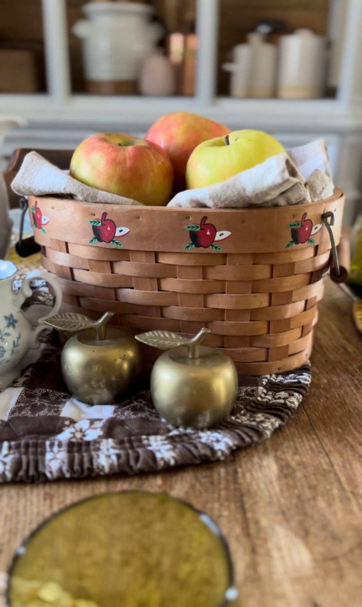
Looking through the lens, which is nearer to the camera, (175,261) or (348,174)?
(175,261)

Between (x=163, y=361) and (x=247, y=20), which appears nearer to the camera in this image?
(x=163, y=361)

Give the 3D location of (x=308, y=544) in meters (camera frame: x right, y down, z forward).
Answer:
(0.07, 0.14, 0.28)

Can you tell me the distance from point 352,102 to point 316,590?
144cm

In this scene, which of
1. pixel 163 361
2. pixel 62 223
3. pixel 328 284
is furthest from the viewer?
pixel 328 284

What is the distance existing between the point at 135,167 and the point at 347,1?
50.0 inches

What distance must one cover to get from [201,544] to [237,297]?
0.22 metres

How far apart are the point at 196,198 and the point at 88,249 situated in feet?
0.36

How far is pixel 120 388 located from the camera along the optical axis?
0.41 metres

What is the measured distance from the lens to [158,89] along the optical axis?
1402 millimetres

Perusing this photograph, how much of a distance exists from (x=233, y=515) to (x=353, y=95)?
4.62 ft

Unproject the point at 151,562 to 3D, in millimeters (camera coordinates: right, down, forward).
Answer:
(-15, 135, 252)

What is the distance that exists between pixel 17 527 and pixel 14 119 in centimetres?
50

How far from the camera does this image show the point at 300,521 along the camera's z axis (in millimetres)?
296

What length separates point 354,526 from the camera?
293 mm

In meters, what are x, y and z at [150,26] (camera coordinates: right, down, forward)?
(-0.09, -0.80, 1.39)

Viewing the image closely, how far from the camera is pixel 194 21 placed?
136cm

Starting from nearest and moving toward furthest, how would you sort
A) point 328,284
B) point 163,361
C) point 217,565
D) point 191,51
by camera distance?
point 217,565, point 163,361, point 328,284, point 191,51

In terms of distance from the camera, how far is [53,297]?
51 centimetres

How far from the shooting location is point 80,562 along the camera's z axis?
250mm

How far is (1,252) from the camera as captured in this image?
0.59 metres

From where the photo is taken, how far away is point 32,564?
250 mm
